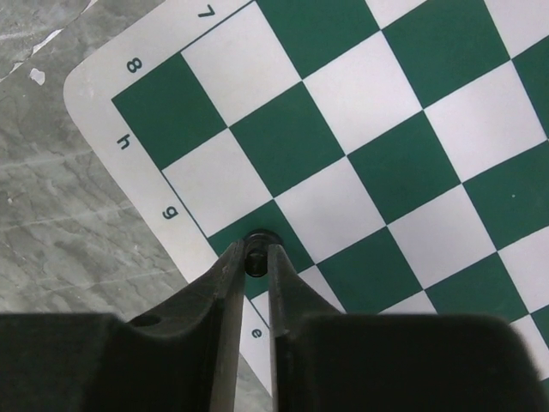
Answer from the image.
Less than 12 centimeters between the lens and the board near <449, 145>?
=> No
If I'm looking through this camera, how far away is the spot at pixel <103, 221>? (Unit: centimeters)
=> Roughly 17.6 centimeters from the viewpoint.
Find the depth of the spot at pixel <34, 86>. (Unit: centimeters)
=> I'd say 16.2 centimeters.
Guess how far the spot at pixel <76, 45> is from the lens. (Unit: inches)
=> The camera is 6.2 inches from the spot at pixel <76, 45>.
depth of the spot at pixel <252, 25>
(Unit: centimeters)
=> Roughly 15.2 centimeters.
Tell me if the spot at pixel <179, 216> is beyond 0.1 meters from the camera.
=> Yes
